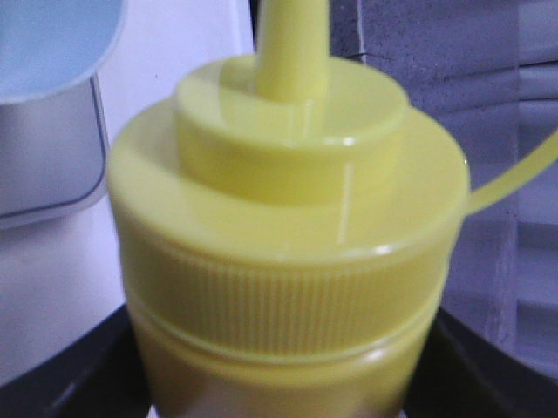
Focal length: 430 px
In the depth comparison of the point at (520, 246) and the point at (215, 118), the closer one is the point at (215, 118).
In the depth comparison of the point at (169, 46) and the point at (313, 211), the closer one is the point at (313, 211).
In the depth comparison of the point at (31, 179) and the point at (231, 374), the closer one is the point at (231, 374).
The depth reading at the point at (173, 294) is 6cm.
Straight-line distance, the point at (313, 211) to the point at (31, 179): 16cm.
